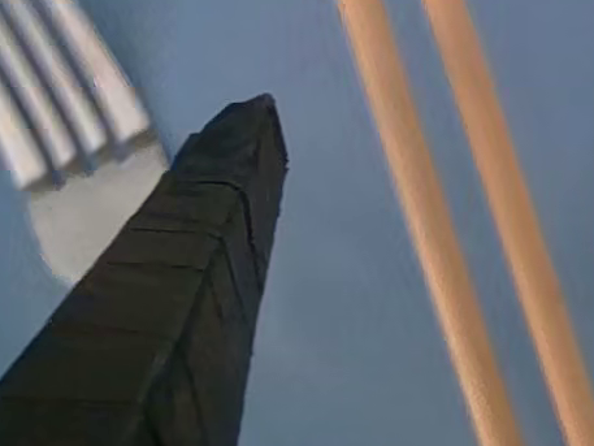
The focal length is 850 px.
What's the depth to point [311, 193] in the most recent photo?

17.4 centimeters

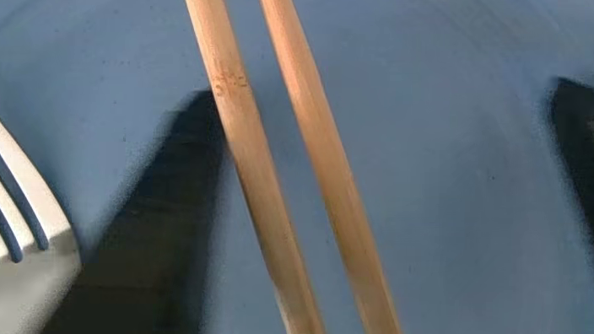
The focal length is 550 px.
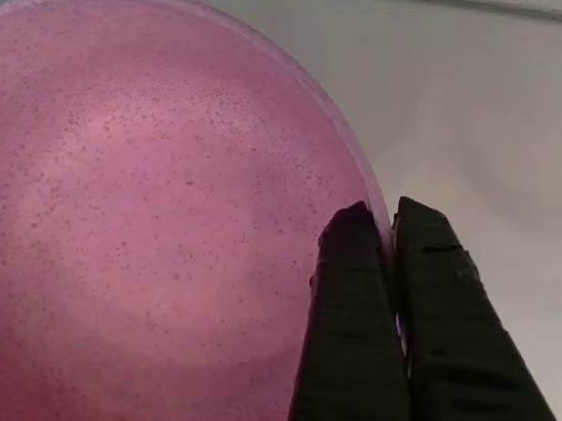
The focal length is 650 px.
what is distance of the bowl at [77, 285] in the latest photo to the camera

17.3 centimeters

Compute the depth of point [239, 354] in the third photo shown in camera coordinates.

16.6 centimeters

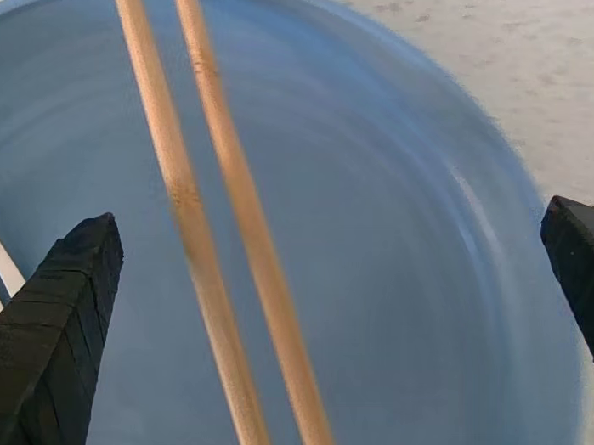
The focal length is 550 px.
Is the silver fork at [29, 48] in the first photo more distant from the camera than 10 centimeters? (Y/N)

Y

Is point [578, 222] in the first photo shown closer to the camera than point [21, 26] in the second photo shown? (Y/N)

N

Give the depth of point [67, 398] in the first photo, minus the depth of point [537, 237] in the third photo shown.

-12.9 centimeters

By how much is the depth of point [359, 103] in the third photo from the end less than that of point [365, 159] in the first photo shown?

4.0 centimeters

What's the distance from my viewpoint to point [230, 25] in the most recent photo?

15.6 centimeters

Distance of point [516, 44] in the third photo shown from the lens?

19.7 centimeters

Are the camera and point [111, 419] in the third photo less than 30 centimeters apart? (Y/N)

Y

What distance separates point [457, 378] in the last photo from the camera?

15.4 centimeters

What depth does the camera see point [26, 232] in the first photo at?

17.9 centimeters

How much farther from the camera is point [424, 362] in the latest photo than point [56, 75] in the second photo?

2.3 centimeters

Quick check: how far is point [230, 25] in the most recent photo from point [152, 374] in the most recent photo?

10.0 centimeters

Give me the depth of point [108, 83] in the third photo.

15.9 centimeters

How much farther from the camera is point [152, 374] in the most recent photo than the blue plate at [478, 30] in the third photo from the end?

2.4 centimeters

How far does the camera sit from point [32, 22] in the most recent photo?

14.5 centimeters

